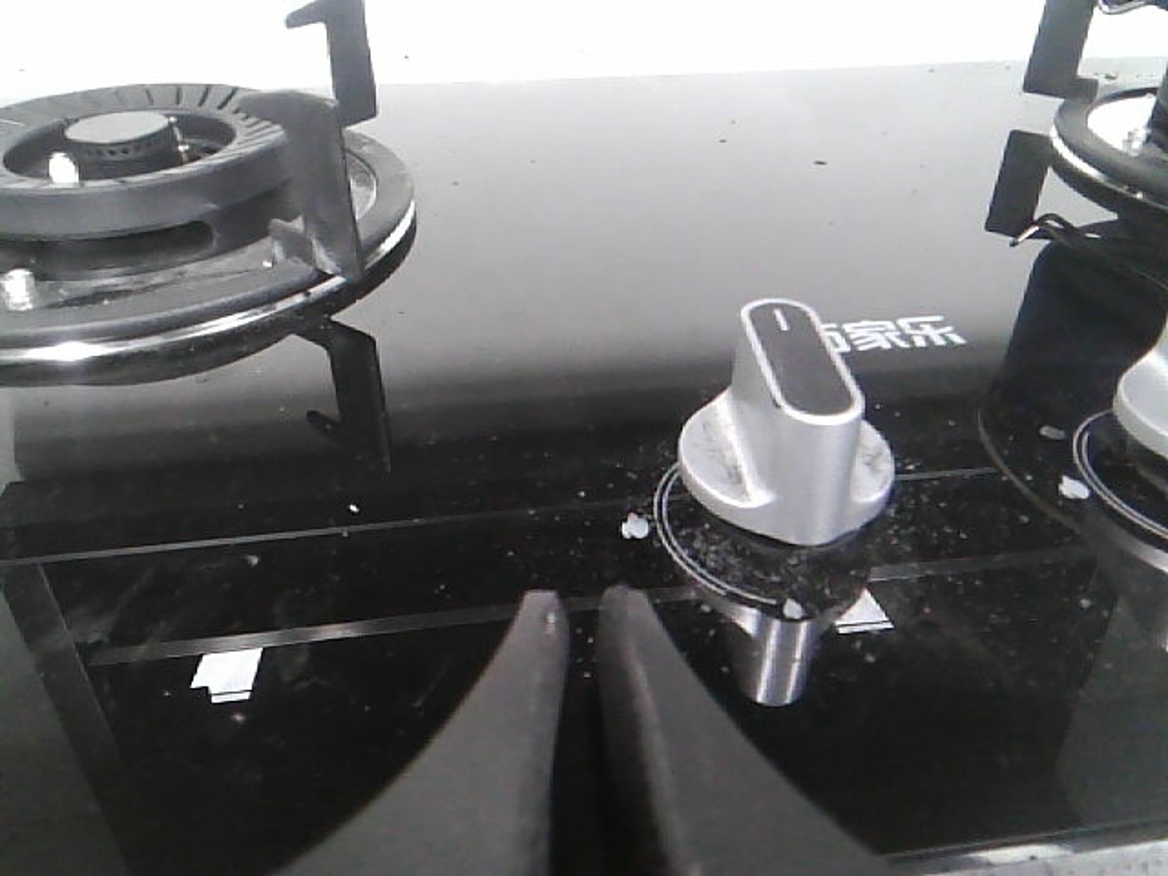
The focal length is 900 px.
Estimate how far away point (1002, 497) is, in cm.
20.8
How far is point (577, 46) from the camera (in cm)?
57.8
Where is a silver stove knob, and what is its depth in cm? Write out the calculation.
Location: (780, 455)
Endpoints: (752, 529), (838, 356)
Size in the image = √((838 - 752)² + (529 - 356)²) = 193 px
Physical size ≈ 3.6 cm
Distance = focal length × physical size / size in the image = 900 × 3.6 / 193 = 16.8 cm
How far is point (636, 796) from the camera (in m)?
0.075
